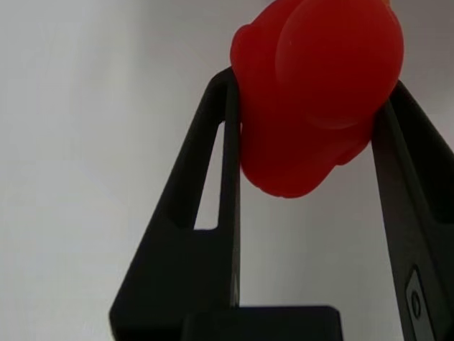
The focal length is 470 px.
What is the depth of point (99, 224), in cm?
16.6
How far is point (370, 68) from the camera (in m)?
0.093
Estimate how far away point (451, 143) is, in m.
0.159
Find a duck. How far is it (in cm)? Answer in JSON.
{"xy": [317, 79], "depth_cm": 9.4}
